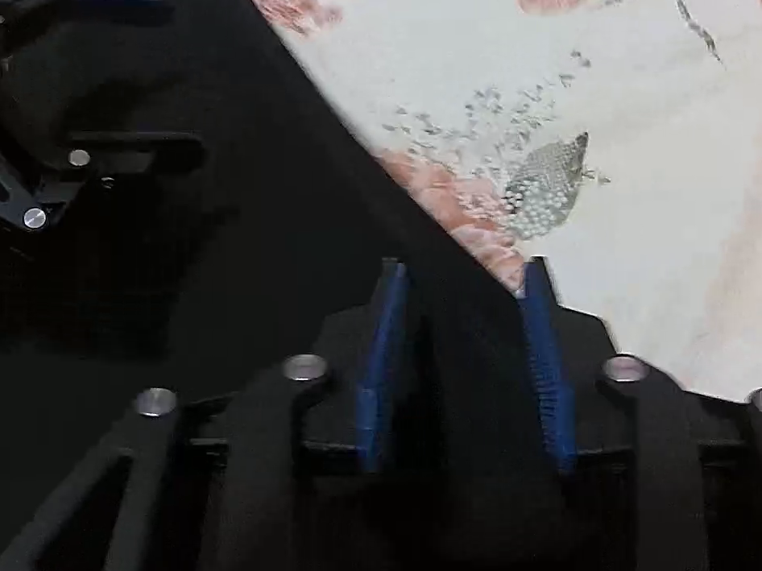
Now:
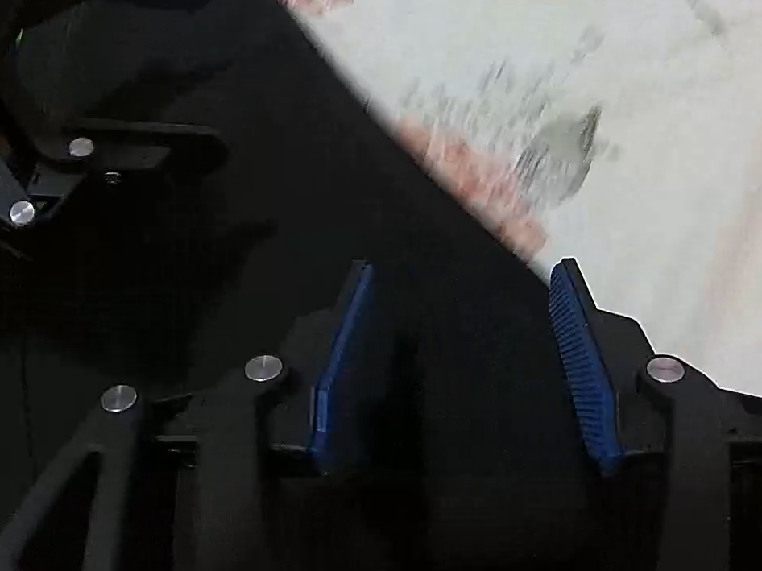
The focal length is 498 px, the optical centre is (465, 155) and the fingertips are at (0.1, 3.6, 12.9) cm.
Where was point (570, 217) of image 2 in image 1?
[559, 243]
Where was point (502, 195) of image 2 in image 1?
[489, 224]
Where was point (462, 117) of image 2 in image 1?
[449, 143]
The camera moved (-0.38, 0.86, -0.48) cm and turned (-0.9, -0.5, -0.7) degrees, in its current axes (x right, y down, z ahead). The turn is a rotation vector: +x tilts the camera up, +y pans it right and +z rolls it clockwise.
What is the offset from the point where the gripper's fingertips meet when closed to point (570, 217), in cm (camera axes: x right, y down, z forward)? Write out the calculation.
In image 1: (559, 243)
Lens distortion: too large to triangulate
Depth by eye: about 19.4 cm
Right of the camera = (x - centre x) * depth / focal length = (570 - 465) * 19.4 / 498 = 4.1 cm
Down from the camera = (y - centre y) * depth / focal length = (217 - 155) * 19.4 / 498 = 2.4 cm
From the fingertips = (right, down, depth) - fingertips = (4.1, 2.4, 19.4) - (0.1, 3.6, 12.9) = (4.0, -1.2, 6.5) cm
Between the fingers? no
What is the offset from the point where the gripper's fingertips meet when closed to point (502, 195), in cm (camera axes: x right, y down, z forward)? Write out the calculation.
In image 1: (489, 224)
Lens distortion: too large to triangulate
Depth by eye: about 20.1 cm
Right of the camera = (x - centre x) * depth / focal length = (502 - 465) * 20.1 / 498 = 1.5 cm
Down from the camera = (y - centre y) * depth / focal length = (195 - 155) * 20.1 / 498 = 1.6 cm
From the fingertips = (right, down, depth) - fingertips = (1.5, 1.6, 20.1) - (0.1, 3.6, 12.9) = (1.4, -2.0, 7.2) cm
Between the fingers? no
